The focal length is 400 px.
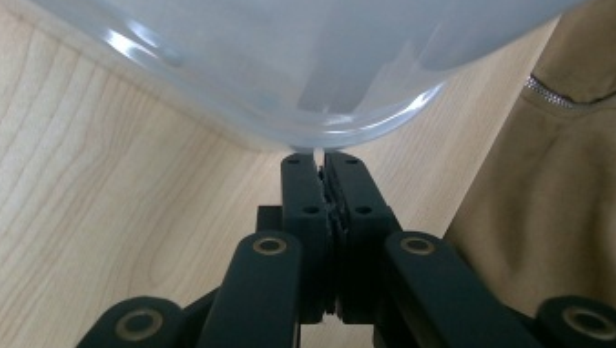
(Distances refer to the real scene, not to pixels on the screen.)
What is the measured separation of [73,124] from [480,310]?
19.5 centimetres

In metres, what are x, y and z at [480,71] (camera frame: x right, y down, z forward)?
(0.100, -0.059, 0.236)

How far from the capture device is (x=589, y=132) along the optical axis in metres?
0.221

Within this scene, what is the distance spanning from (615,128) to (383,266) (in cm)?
20.0

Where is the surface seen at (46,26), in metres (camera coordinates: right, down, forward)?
(-0.125, -0.071, 0.184)

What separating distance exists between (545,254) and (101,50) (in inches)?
10.15

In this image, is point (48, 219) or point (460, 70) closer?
point (48, 219)

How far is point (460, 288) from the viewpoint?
0.212 ft

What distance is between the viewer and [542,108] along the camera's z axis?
0.260 m

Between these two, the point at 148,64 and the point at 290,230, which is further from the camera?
the point at 148,64

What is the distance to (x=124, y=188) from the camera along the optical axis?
193 millimetres

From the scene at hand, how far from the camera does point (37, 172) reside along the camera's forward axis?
18.4 centimetres

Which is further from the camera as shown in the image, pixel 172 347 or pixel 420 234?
pixel 420 234

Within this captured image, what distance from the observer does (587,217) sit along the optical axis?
0.212 m

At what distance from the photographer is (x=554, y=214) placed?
224 millimetres

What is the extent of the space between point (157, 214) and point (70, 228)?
4.3cm

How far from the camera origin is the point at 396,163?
22.4 cm

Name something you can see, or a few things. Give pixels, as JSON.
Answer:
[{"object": "box", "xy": [268, 44]}]
